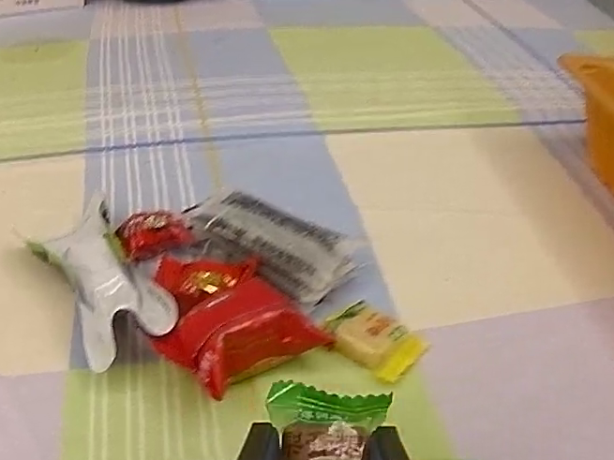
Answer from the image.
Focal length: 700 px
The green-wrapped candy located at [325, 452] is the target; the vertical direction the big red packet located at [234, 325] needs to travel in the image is down.
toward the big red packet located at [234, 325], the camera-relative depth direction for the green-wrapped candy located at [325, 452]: farther
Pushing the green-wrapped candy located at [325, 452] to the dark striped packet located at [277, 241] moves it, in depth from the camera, farther
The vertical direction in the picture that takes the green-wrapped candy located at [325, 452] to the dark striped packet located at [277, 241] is up.
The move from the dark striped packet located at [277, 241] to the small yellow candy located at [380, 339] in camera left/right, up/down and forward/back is 46 mm to the right, 43 mm down and 28 mm back.
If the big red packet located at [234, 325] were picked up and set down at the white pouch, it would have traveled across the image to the left.
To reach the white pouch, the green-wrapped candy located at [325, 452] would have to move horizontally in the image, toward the left.
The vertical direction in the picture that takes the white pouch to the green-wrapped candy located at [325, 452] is down.
